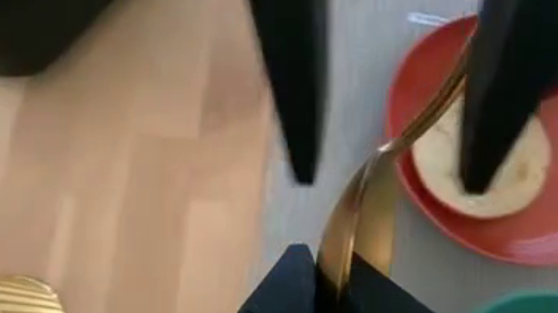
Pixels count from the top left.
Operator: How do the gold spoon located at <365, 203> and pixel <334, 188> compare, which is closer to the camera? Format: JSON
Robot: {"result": "gold spoon located at <365, 203>"}
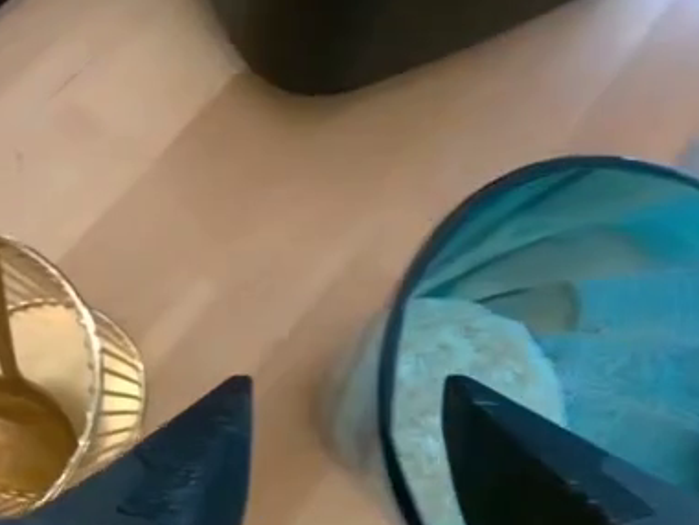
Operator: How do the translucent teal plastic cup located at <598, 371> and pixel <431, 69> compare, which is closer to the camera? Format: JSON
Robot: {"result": "translucent teal plastic cup located at <598, 371>"}
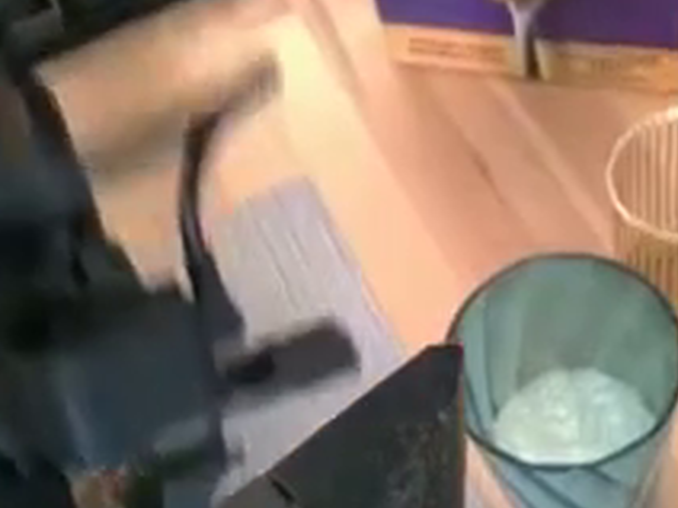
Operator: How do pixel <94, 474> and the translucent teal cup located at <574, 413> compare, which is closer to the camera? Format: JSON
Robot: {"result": "pixel <94, 474>"}
